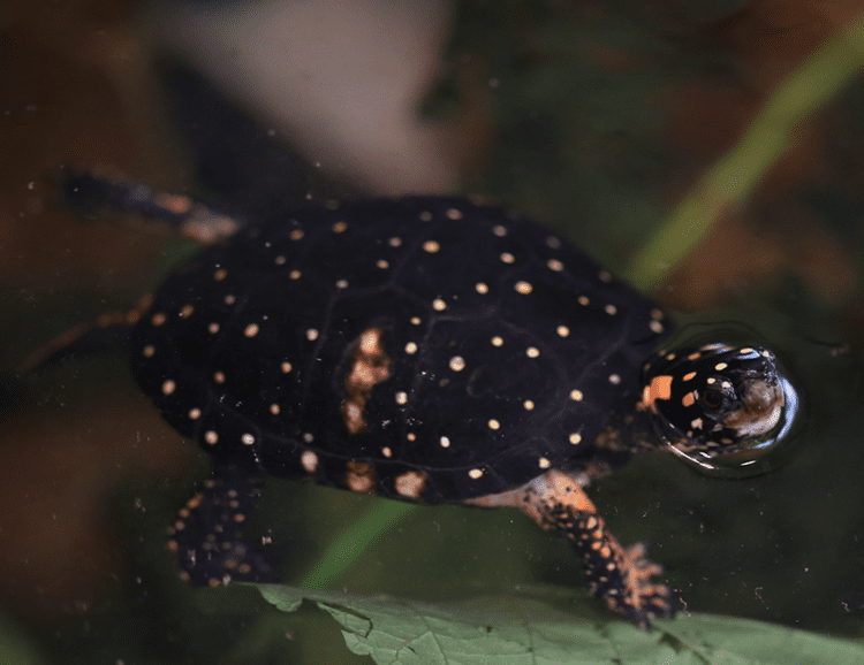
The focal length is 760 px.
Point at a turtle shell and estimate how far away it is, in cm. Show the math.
Position in the image: (395, 349)
Edge pixels: (133, 344), (649, 349)
Apparent size = √((649 − 133)² + (349 − 344)²) = 516 px
True size ≈ 10.0 cm
Distance = focal length × true size ÷ apparent size = 760 × 10.0 ÷ 516 = 14.7 cm
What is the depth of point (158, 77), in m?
0.188
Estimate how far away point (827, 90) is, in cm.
16.9
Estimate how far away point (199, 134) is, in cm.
18.6
